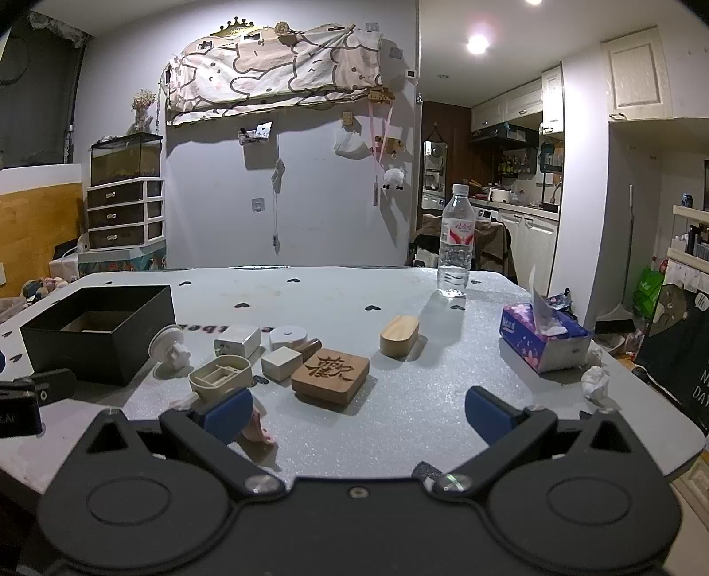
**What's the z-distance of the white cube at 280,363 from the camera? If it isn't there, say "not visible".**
about 0.349 meters

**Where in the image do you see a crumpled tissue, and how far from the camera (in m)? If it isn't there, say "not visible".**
595,383, 0.306 meters

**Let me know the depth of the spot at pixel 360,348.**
about 0.440 meters

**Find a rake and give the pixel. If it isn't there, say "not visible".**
not visible

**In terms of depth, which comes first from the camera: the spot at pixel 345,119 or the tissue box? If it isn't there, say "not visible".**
the tissue box

